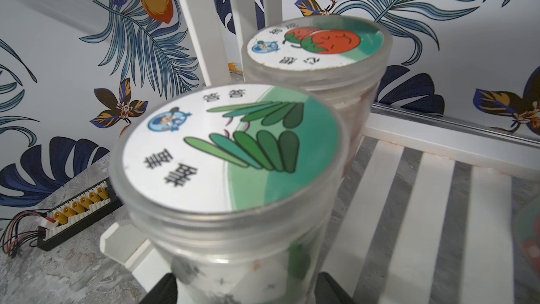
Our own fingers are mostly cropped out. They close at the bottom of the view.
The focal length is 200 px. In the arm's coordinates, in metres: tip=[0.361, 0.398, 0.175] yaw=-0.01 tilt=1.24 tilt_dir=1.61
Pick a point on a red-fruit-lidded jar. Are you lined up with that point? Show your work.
Red-fruit-lidded jar: pixel (313, 44)
Going straight down, the gripper lands at: (249, 285)
Gap right in the image ≈ 0.046 m
Gap up in the image ≈ 0.100 m
Image right, in the arm's axes = (cos(yaw), sin(yaw)) = (cos(-0.01), sin(-0.01)) = (1.000, -0.010)
Image up, in the arm's axes = (-sin(yaw), cos(yaw)) = (0.010, 1.000)
Move = gap right · image right + gap up · image up = 0.046 · (1.000, -0.010) + 0.100 · (0.010, 1.000) = (0.047, 0.100) m
New position = tip + move = (0.361, 0.398) + (0.047, 0.100) = (0.408, 0.498) m
Distance to move = √(0.047² + 0.100²) = 0.110 m
Lined up (within 0.02 m)? 0.110 ≥ 0.02, so no
